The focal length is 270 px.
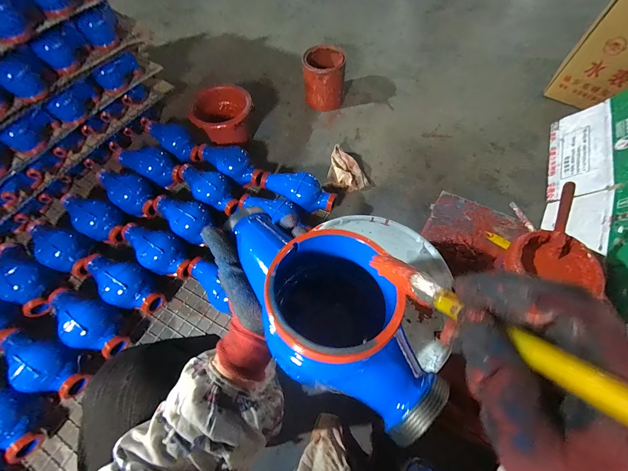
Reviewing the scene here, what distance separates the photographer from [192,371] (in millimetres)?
279

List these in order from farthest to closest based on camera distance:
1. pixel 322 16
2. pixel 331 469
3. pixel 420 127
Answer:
pixel 322 16 → pixel 420 127 → pixel 331 469

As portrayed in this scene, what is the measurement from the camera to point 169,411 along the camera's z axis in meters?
0.256

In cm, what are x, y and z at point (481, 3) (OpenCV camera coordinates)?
(82.4, -114.2, 132.5)

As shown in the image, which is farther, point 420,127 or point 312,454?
point 420,127

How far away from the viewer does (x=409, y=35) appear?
1.311m

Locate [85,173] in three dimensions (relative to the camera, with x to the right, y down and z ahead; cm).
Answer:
(-91.0, -24.7, 107.5)

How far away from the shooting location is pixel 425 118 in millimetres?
1060

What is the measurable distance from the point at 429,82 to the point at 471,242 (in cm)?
88.2

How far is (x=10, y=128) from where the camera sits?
0.855 metres

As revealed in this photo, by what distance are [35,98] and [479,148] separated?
148.2 centimetres

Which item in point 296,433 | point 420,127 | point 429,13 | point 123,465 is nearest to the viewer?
point 123,465

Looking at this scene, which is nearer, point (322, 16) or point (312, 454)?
point (312, 454)

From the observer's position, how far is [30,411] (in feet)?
2.086

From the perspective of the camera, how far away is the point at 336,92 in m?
1.084

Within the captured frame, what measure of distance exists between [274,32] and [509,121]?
1.218 meters

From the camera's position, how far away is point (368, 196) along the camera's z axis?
0.918 metres

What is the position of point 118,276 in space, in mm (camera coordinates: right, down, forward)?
(-513, 107, 709)

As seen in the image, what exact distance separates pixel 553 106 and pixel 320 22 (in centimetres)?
123.9

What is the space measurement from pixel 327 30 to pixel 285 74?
1.734 feet

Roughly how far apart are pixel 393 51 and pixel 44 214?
1.615 m

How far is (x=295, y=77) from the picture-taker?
47.54 inches

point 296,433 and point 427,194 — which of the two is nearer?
point 296,433
